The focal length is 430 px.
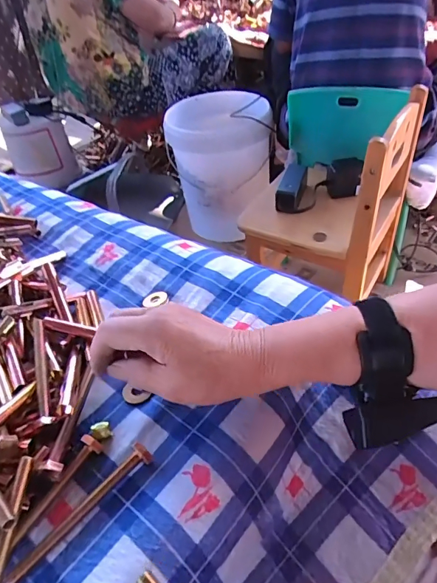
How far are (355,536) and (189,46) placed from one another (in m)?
1.504

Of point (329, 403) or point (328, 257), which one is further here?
point (328, 257)

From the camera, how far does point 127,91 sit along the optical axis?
1383mm

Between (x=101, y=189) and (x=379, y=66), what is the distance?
3.065 ft

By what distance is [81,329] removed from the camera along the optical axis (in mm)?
385

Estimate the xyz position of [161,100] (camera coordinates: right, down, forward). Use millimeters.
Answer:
(-194, -653, 1444)

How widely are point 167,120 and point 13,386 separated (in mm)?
975

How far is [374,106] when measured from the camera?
2.931 feet

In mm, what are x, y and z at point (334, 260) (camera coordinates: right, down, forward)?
(236, -63, 851)

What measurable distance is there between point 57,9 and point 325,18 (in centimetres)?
84.9

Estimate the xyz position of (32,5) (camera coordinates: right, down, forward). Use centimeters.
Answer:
(-57.1, -88.0, 131.1)

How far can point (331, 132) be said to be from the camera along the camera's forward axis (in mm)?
996

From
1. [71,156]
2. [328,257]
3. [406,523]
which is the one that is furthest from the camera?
[71,156]

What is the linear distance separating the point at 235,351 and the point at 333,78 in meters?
0.846

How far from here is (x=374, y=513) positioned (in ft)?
1.073

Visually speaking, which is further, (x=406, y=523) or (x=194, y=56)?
(x=194, y=56)

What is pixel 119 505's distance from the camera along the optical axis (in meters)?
0.287

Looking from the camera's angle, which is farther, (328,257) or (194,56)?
(194,56)

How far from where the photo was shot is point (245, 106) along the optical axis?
118.3cm

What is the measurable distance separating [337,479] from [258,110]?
3.469 feet

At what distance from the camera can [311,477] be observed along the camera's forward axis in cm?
33.7

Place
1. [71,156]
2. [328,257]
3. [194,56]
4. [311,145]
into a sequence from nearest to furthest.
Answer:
[328,257], [311,145], [194,56], [71,156]

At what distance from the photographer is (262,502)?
0.306 m
